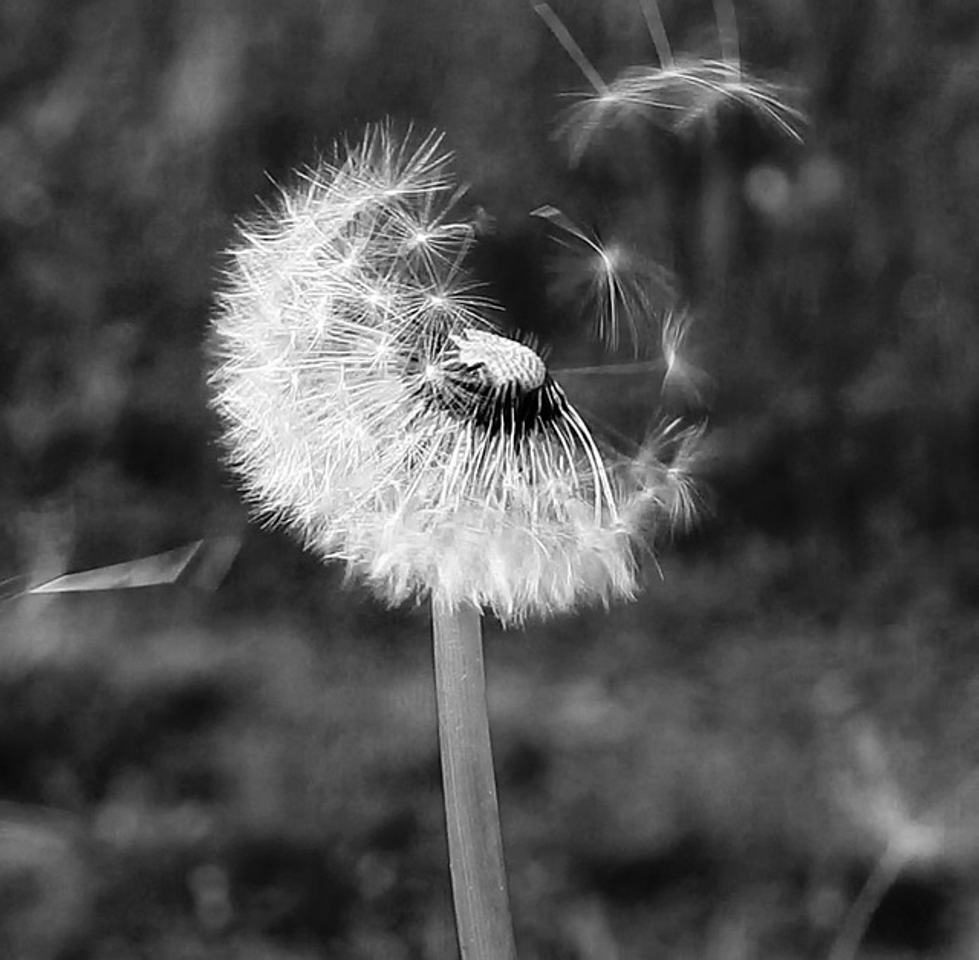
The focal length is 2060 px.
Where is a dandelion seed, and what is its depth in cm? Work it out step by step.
Position in the image: (413, 401)
Edges: (271, 213), (569, 607)
Size in the image = sqrt((569 - 271)**2 + (607 - 213)**2) = 494 px
Physical size ~ 4.2 cm
Distance from the camera = focal length * physical size / size in the image = 2060 * 4.2 / 494 = 17.5 cm
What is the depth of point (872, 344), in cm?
20.7
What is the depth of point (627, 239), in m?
0.203
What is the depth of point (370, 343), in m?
0.174
